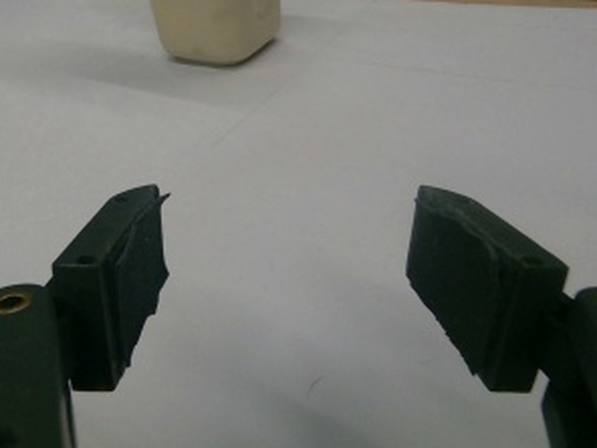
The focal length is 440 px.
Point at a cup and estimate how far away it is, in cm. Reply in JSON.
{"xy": [214, 11], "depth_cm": 29.5}
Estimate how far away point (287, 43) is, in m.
0.353
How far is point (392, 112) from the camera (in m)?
0.256
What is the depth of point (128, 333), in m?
0.081
